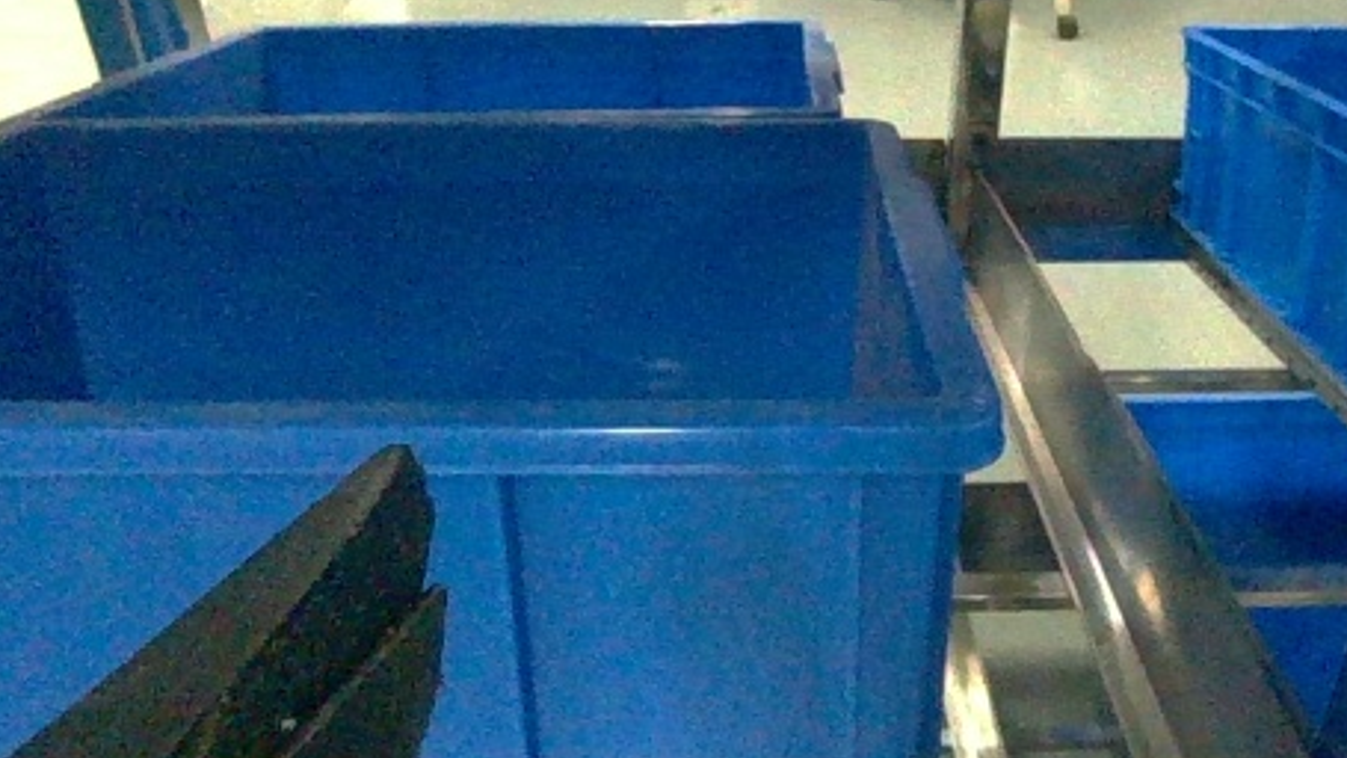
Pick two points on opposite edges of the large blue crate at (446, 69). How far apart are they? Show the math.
Real size ≈ 48.6 cm
Edge pixels: (131, 71), (836, 67)
Size in the image = sqrt((836 - 131)^2 + (71 - 67)^2) = 705 px
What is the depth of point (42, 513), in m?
0.330
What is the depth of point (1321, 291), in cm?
75.1
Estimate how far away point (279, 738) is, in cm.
7.7
